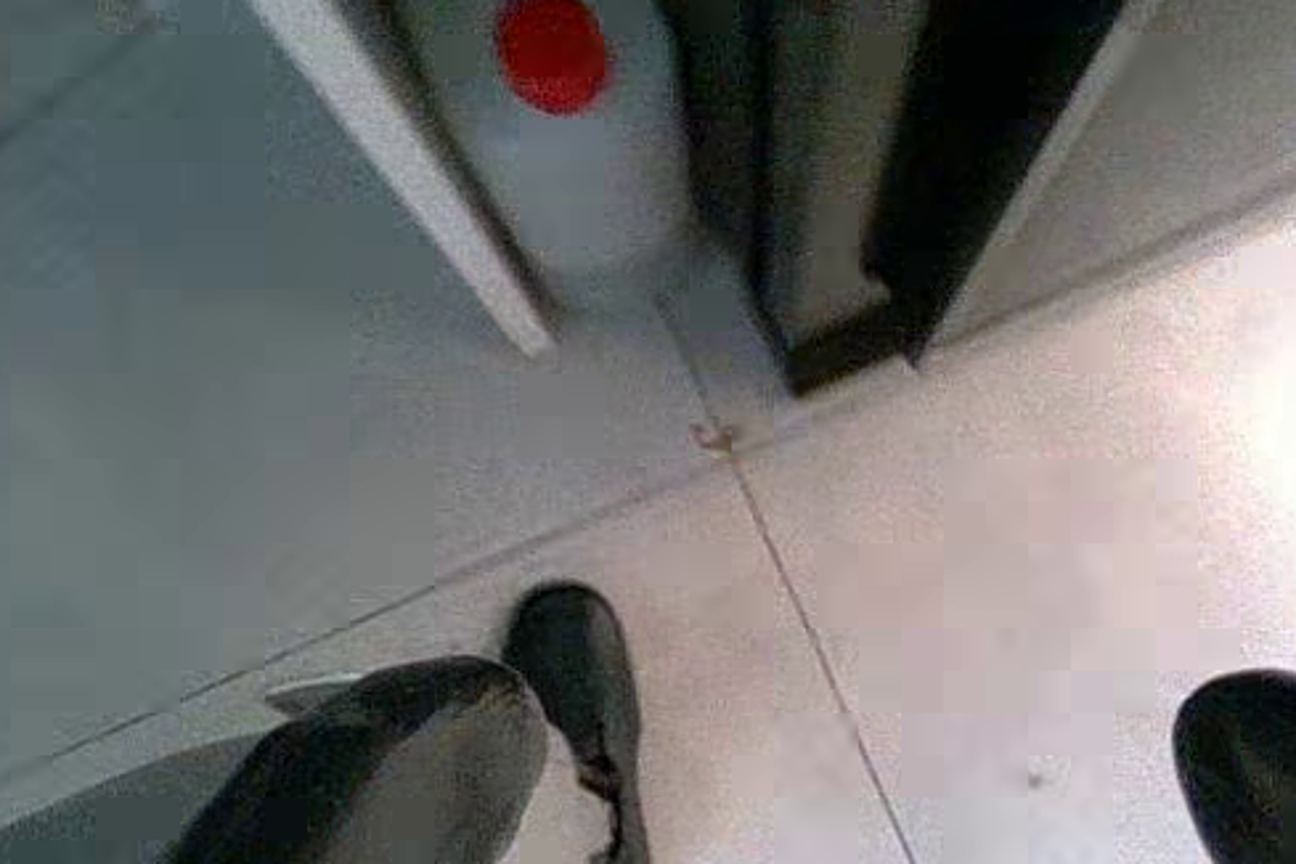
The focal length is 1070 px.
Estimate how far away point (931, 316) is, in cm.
54.2
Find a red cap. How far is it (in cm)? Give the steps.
Pixel: (563, 83)
Endpoints: (498, 66), (603, 37)
Size in pixels = √((603 - 498)² + (66 - 37)²) = 109 px
Physical size ≈ 4.4 cm
Distance from the camera = focal length × physical size / size in pixels = 1070 × 4.4 / 109 = 43.2 cm
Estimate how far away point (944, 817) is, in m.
0.662
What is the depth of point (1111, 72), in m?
0.317
